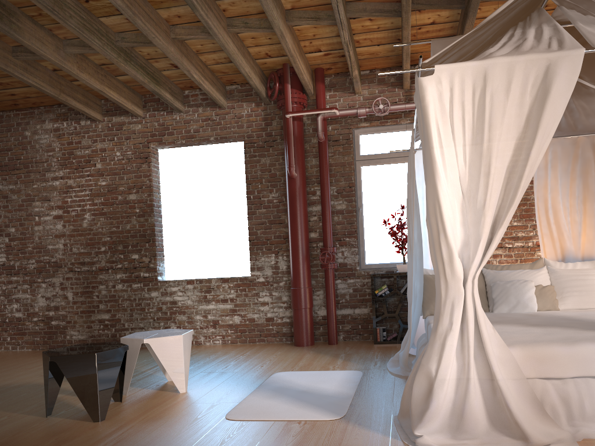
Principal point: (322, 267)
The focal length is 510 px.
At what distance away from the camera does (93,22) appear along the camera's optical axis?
4.80 meters

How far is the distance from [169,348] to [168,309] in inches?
107

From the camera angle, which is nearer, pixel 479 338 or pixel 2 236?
pixel 479 338

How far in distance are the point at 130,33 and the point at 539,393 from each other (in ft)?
16.4

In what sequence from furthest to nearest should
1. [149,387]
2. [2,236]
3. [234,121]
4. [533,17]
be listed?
[2,236] > [234,121] > [149,387] > [533,17]

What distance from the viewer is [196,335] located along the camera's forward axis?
681cm

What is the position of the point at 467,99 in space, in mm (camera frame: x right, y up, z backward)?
(792, 928, -2826)

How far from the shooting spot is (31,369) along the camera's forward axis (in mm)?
5730

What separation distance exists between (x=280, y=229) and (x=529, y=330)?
12.5ft

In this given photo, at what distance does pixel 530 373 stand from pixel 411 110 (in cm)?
422

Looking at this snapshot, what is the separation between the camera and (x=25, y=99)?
22.2 ft

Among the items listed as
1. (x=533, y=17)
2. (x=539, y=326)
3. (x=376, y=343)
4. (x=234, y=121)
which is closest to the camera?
(x=533, y=17)

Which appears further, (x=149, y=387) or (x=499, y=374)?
(x=149, y=387)

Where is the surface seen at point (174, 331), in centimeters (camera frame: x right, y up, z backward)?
(-133, -57, -457)

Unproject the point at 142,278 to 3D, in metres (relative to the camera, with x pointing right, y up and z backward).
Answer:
(-2.44, -0.15, -6.91)

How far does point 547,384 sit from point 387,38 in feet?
13.6

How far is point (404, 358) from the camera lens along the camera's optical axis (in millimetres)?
4445

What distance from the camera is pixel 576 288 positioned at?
4.55 meters

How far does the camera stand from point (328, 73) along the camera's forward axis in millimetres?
6408

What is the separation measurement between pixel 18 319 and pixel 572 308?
704 cm

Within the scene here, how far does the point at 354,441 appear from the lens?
2950mm

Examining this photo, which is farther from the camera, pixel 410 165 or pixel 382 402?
pixel 410 165

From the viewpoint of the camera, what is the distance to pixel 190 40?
5411mm
